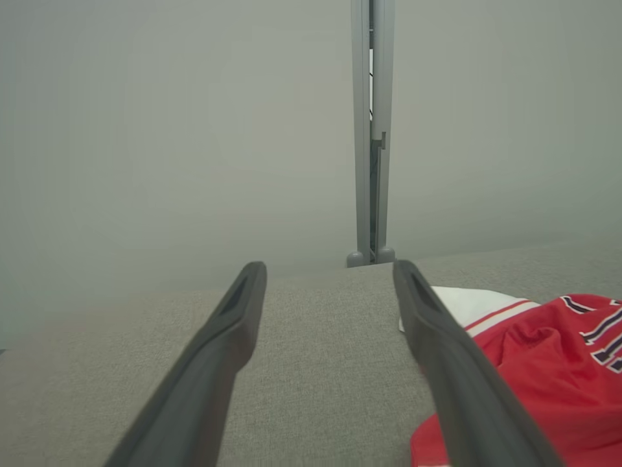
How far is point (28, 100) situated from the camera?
580 millimetres

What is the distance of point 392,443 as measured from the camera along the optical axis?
211 mm

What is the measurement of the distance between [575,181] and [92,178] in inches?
40.77

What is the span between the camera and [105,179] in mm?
648

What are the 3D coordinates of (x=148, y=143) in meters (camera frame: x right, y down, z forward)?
(-0.302, -0.169, 0.623)

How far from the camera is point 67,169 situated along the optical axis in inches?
24.99

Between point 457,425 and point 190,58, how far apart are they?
0.653 metres

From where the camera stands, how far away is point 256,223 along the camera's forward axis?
703 millimetres

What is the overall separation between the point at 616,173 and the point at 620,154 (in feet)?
0.152

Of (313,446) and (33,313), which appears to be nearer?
(313,446)

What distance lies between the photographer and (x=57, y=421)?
0.877ft

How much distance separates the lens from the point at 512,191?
2.295 feet

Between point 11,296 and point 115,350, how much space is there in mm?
625

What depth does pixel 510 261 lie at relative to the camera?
0.421 meters

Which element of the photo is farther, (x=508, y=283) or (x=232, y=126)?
(x=232, y=126)

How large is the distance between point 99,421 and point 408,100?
65.5cm

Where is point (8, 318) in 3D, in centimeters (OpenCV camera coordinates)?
(-71.7, 20.1, 77.4)

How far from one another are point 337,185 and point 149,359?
18.63 inches

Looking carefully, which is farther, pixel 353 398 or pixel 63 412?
pixel 63 412

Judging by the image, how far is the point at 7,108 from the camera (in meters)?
0.584

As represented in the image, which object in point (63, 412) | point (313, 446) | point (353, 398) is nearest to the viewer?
point (313, 446)

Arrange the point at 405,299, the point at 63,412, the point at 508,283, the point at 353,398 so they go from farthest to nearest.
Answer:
the point at 508,283, the point at 63,412, the point at 353,398, the point at 405,299

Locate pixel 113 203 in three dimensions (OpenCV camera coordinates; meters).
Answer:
(-0.396, -0.059, 0.669)
